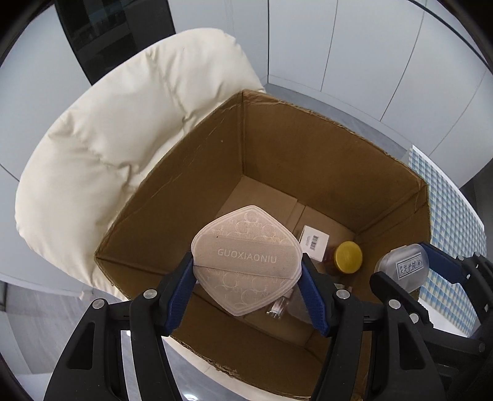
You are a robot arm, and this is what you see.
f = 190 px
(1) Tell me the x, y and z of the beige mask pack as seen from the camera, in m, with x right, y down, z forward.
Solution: (0.001, 0.030, 0.105)
